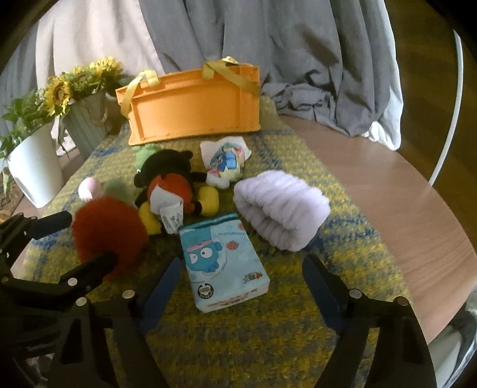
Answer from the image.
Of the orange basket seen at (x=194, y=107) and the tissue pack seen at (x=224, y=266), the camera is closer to the tissue pack.
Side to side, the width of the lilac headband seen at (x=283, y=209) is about 8.0 cm.
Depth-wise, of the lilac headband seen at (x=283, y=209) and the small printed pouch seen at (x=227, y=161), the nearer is the lilac headband.
